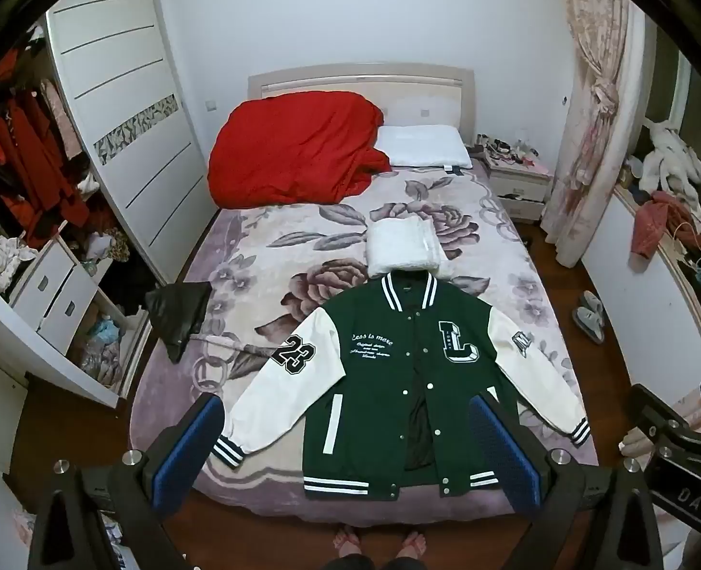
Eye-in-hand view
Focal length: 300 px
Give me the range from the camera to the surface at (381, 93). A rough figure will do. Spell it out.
fifty-four inches
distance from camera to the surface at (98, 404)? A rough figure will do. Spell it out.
forty-six inches
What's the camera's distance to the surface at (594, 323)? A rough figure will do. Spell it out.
fifty inches
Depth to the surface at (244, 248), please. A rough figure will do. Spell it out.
forty-two inches
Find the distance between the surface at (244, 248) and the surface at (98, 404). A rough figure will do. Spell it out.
fifty-five inches
